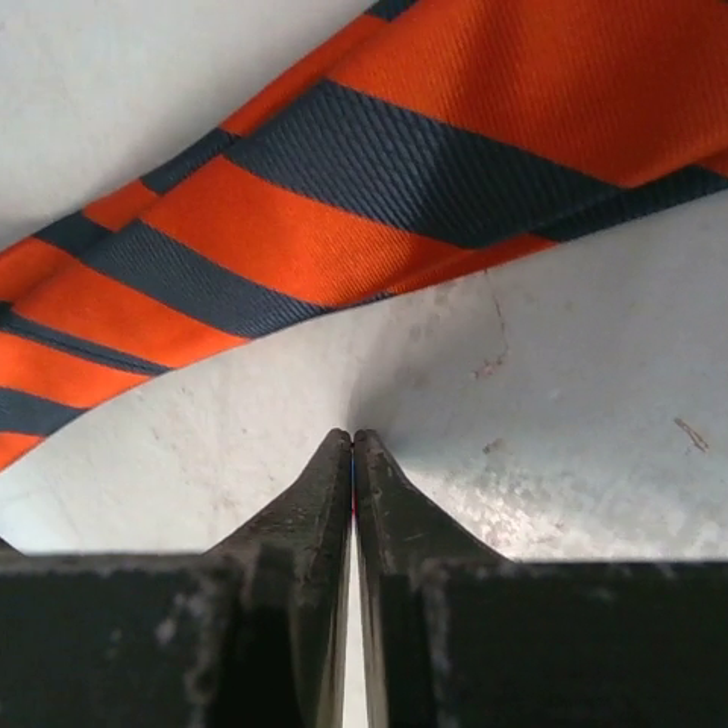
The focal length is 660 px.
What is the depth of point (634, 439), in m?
0.11
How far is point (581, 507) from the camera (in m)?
0.13
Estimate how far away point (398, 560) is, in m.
0.08
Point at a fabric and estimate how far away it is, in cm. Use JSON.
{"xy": [484, 128], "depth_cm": 9.3}
